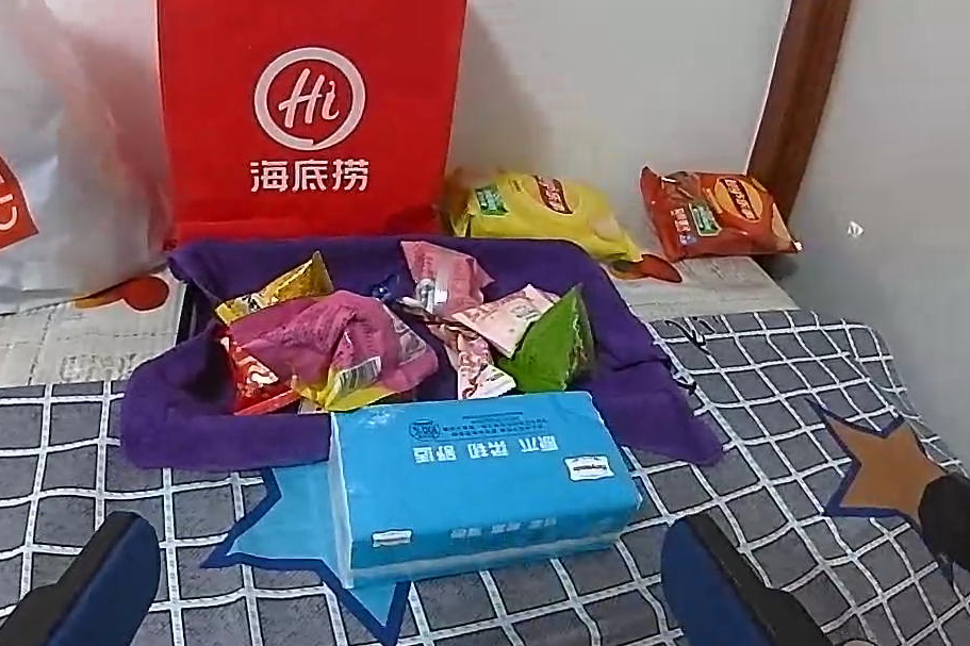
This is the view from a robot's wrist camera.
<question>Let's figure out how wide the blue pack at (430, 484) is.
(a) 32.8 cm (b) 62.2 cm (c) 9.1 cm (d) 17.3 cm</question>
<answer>c</answer>
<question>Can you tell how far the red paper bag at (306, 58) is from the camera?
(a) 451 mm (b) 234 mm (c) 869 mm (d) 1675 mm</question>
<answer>a</answer>
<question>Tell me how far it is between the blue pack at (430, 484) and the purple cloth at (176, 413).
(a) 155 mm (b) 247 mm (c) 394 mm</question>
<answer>a</answer>
